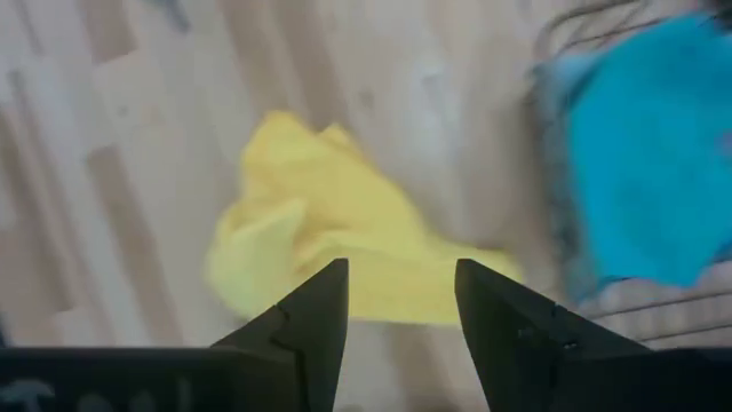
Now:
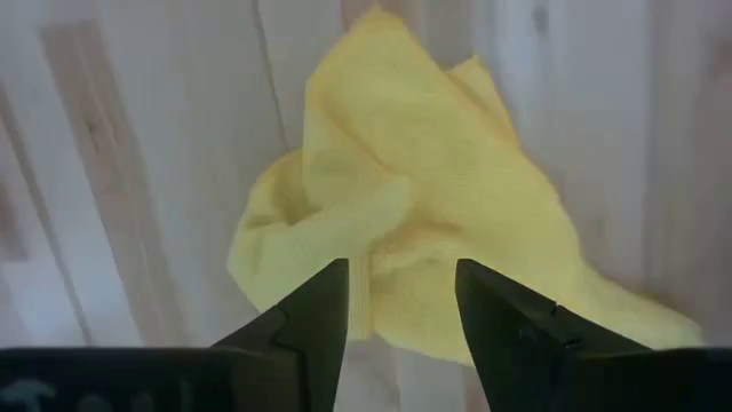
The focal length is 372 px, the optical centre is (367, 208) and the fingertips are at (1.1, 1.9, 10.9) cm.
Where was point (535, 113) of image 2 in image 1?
[378, 148]
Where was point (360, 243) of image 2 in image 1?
[282, 241]
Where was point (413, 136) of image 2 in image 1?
[308, 175]
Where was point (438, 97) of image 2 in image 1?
[318, 150]
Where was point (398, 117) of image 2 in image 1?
[297, 165]
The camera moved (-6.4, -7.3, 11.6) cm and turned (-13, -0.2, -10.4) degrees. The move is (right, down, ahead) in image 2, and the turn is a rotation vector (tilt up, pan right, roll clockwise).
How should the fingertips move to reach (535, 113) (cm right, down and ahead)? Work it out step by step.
Match in image 1: (378, 148)
Lens distortion: small
Corrected for the turn = (378, 148) rotated by (13, 0.2, 10.4) degrees = (399, 60)
Shift in x = 399 − 535 = -136 px
Pixels from centre = 399 − 367 = 32 px
Depth = (focal length × move right − pixels from centre × move ahead) / shift = (372 × (-6.4) − 32 × 11.6) / (-136) = (-2380.8 − 371.2) / (-136) = -2752 / (-136) = 20.2 cm
Right of the camera = (x − centre x) × depth / focal length = (535 − 367) × 20.2 / 372 = 9.1 cm
Down from the camera = (y − centre y) × depth / focal length = (113 − 208) × 20.2 / 372 = -5.2 cm
Offset = (right, down, depth) − fingertips = (9.1, -5.2, 20.2) − (1.1, 1.9, 10.9) = (8.0, -7.1, 9.3) cm
Would the fingertips close on that exact spot? no
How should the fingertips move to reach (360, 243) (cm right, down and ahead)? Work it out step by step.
Match in image 1: (282, 241)
Lens distortion: small
Corrected for the turn = (282, 241) rotated by (13, 0.2, 10.4) degrees = (286, 141)
Shift in y = 141 − 243 = -102 px
Pixels from centre = 141 − 208 = -67 px
Depth = (focal length × move down − pixels from centre × move ahead) / shift = (372 × (-7.3) − (-67) × 11.6) / (-102) = (-2715.6 − (-777.2)) / (-102) = -1938.4 / (-102) = 19.0 cm
Right of the camera = (x − centre x) × depth / focal length = (360 − 367) × 19.0 / 372 = -0.4 cm
Down from the camera = (y − centre y) × depth / focal length = (243 − 208) × 19.0 / 372 = 1.8 cm
Offset = (right, down, depth) − fingertips = (-0.4, 1.8, 19.0) − (1.1, 1.9, 10.9) = (-1.5, -0.1, 8.1) cm
Would the fingertips close on that exact spot? no
